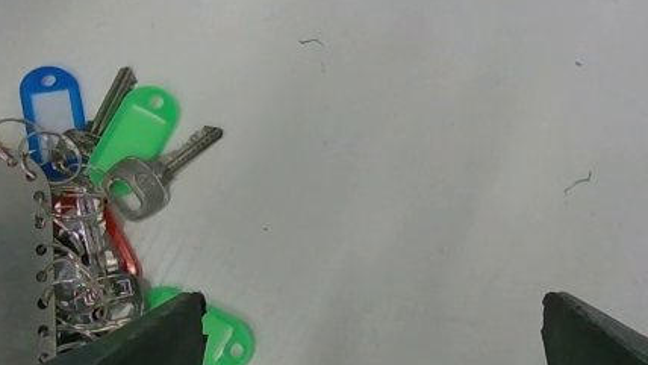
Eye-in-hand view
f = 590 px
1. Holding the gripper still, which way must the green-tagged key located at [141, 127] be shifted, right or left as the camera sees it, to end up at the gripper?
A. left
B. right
B.
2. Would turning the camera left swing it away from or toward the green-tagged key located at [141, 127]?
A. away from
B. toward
B.
